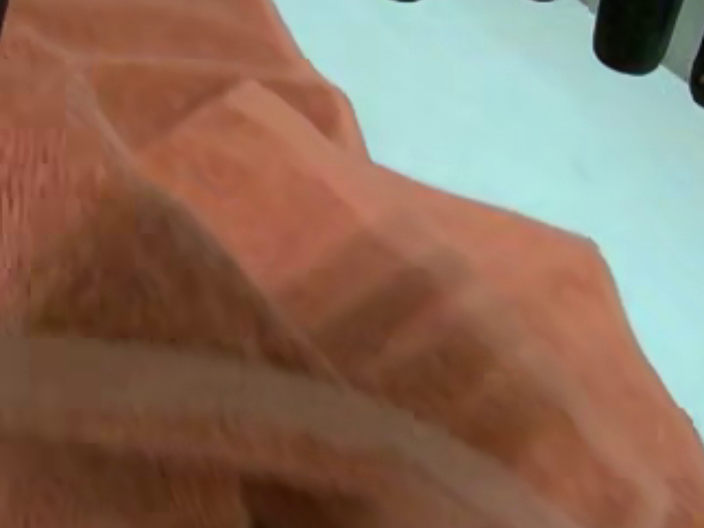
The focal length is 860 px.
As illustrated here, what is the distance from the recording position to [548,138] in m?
0.468

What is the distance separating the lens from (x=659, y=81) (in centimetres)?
62.9

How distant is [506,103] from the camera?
481mm

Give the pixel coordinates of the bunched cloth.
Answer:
[314,478]

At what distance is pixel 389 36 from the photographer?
482 mm

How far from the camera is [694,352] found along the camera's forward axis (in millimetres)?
369

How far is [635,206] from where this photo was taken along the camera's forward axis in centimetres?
45.2

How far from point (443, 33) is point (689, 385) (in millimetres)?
267

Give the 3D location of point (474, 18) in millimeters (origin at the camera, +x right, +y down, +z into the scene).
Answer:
(79, -158, 560)

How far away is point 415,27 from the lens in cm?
50.7

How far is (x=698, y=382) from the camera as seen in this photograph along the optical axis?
1.156 feet

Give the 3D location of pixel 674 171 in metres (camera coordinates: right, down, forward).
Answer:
(0.194, -0.055, 0.513)
